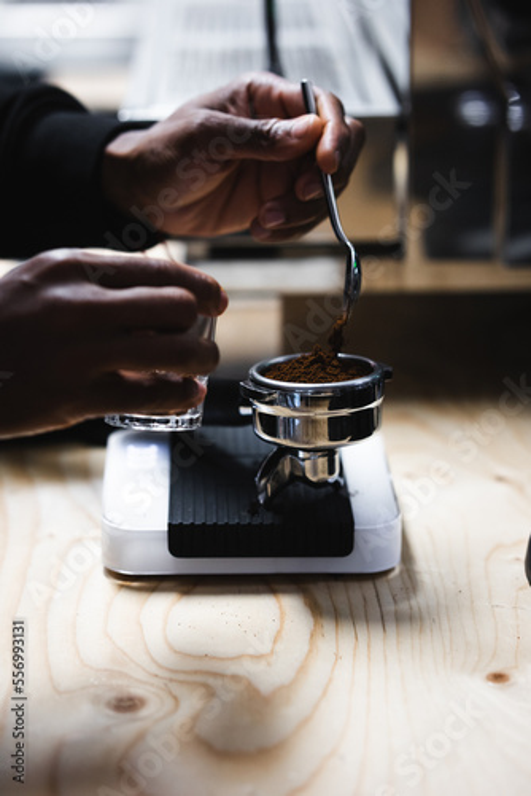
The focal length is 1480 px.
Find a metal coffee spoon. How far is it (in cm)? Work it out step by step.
Pixel: (336, 220)
Edge pixels: (304, 80), (348, 312)
Size in pixels = √((348 - 304)² + (312 - 80)²) = 236 px
Physical size ≈ 12.3 cm
Depth = focal length · physical size / size in pixels = 1480 · 12.3 / 236 = 77.1 cm
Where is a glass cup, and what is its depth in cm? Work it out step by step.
Pixel: (172, 419)
Edge pixels: (148, 430), (215, 319)
Size in pixels = √((215 - 148)² + (430 - 319)²) = 130 px
Physical size ≈ 7.1 cm
Depth = focal length · physical size / size in pixels = 1480 · 7.1 / 130 = 80.8 cm
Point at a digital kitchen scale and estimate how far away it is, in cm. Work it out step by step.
Pixel: (258, 487)
Edge pixels: (102, 519), (385, 465)
Size in pixels = √((385 - 102)² + (519 - 465)²) = 288 px
Physical size ≈ 14.8 cm
Depth = focal length · physical size / size in pixels = 1480 · 14.8 / 288 = 76.1 cm
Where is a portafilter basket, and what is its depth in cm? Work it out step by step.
Pixel: (312, 421)
Edge pixels: (256, 476), (390, 368)
Size in pixels = √((390 - 256)² + (476 - 368)²) = 172 px
Physical size ≈ 8.5 cm
Depth = focal length · physical size / size in pixels = 1480 · 8.5 / 172 = 73.1 cm
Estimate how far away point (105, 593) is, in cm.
75.1
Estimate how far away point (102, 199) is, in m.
0.980
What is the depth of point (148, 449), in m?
0.833
